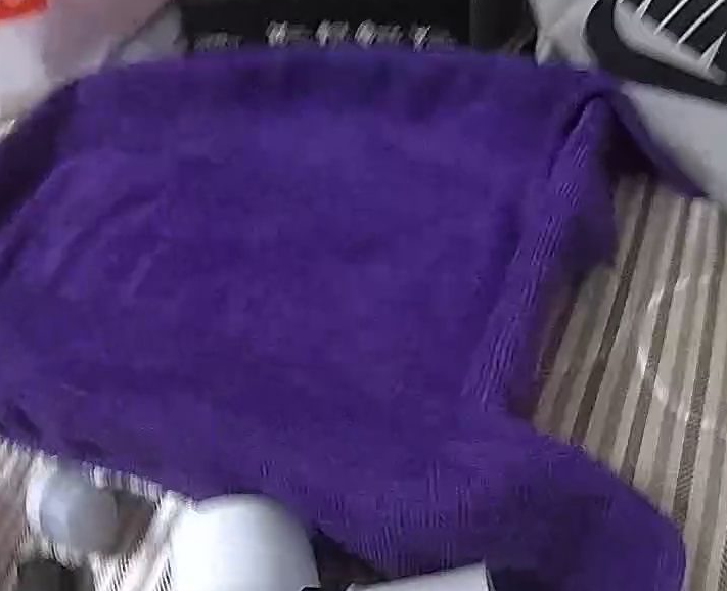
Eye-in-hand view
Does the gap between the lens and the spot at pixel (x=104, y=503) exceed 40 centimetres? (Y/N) N
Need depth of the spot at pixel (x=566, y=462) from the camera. From the lens, the spot at pixel (x=566, y=462) is about 11.8 centimetres away.
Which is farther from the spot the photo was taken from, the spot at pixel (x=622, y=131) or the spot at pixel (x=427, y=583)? Of the spot at pixel (x=622, y=131) and the spot at pixel (x=427, y=583), the more distant from the viewpoint is the spot at pixel (x=622, y=131).
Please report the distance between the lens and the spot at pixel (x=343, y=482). The picture puts the spot at pixel (x=343, y=482) at a depth of 12.5 centimetres.
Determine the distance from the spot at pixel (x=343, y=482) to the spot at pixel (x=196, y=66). A straight line from the spot at pixel (x=343, y=482) to the spot at pixel (x=196, y=66) would be 27.9 centimetres long.
